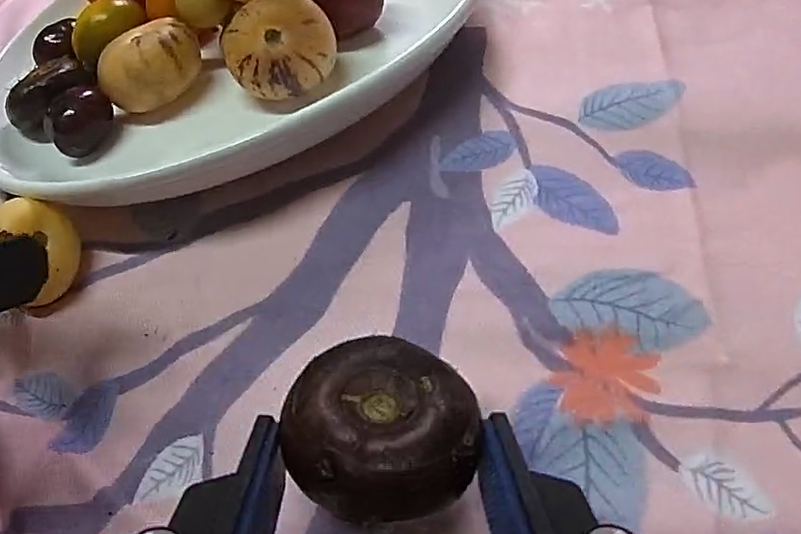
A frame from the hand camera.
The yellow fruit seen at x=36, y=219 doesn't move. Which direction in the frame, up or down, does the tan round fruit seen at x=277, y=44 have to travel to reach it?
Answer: down
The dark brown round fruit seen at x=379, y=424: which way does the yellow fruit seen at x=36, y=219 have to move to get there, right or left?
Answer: right
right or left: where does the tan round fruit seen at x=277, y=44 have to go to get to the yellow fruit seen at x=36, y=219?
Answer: left
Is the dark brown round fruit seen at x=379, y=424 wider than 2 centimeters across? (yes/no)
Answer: yes
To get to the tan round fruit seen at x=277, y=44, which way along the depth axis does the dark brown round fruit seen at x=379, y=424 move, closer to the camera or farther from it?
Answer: farther
